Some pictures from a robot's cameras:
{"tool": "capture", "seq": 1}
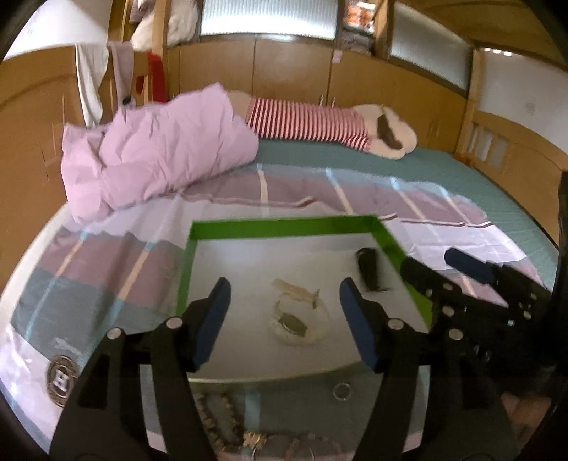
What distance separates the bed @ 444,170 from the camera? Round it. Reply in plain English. From the viewpoint of this photo, the bed @ 444,170 is 82 cm away.
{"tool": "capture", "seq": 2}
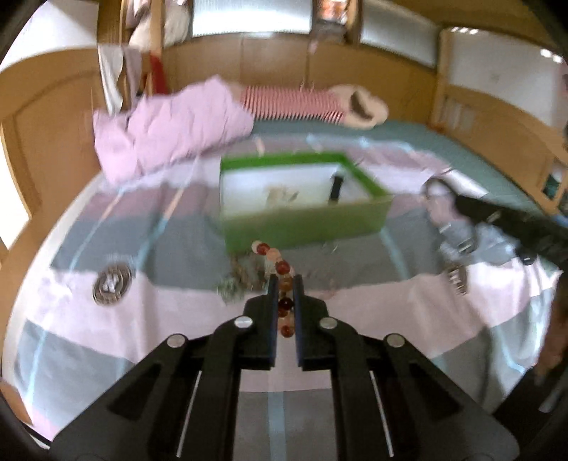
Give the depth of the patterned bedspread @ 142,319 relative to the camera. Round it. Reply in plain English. The depth of the patterned bedspread @ 142,319 is 21 cm.
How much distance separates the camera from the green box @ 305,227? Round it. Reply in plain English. From the look of it, the green box @ 305,227 is 32 cm from the camera.
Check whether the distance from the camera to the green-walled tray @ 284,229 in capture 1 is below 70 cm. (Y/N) Y.
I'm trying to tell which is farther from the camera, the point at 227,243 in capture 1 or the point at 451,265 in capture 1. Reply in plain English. Out of the point at 227,243 in capture 1 and the point at 451,265 in capture 1, the one further from the camera is the point at 227,243 in capture 1.
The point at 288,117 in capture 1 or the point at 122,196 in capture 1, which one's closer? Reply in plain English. Of the point at 122,196 in capture 1 and the point at 288,117 in capture 1, the lower depth value goes to the point at 122,196 in capture 1.
